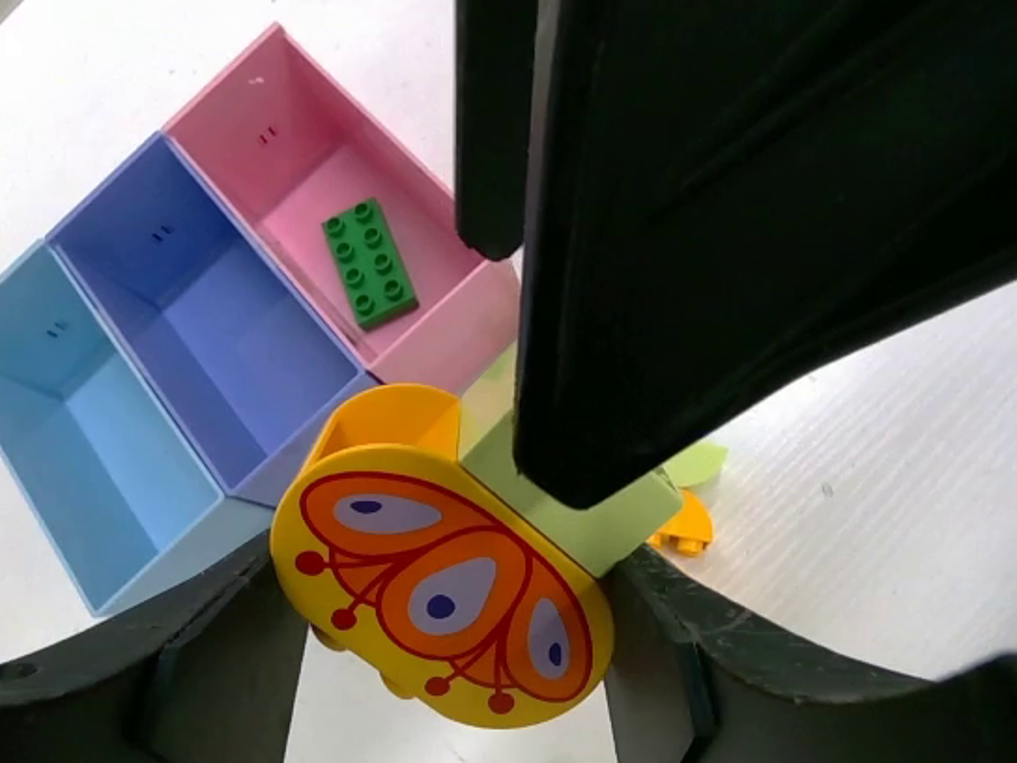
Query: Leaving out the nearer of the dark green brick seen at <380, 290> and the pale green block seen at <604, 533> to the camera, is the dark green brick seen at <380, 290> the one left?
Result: yes
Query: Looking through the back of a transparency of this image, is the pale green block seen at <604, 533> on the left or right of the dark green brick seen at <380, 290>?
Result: left
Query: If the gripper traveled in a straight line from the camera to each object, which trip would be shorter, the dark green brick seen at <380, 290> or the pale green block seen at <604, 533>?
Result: the pale green block
